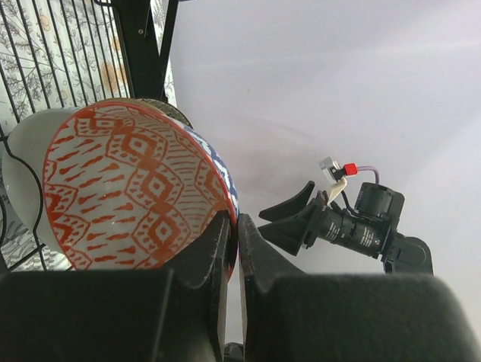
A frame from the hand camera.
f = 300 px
the spot at pixel (x=214, y=243) z-depth - 10 cm
the bowl @ (x=135, y=188) z-depth - 18 cm
the spot at pixel (x=94, y=155) z-depth - 16 cm
the spot at pixel (x=130, y=119) z-depth - 15 cm
